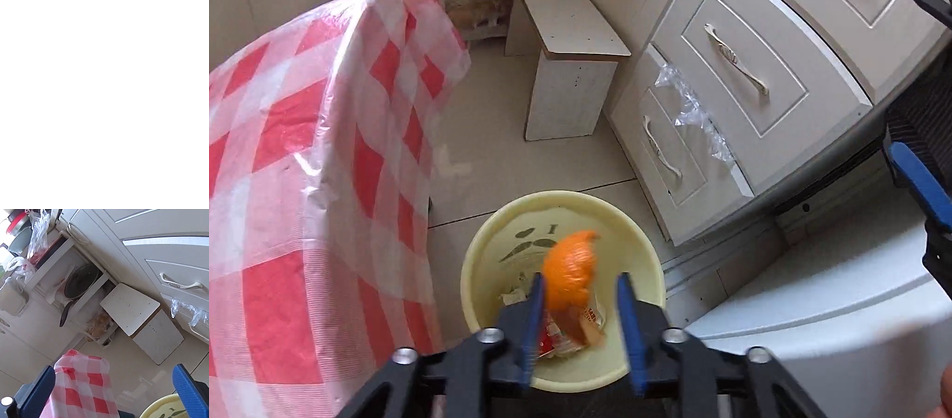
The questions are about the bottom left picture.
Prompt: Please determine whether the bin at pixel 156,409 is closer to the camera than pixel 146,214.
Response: no

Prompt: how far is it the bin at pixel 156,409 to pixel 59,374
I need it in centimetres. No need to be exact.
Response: 29 cm

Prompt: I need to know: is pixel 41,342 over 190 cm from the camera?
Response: no

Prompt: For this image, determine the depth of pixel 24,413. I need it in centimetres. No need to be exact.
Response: 6 cm

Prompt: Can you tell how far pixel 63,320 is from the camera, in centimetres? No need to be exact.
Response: 84 cm

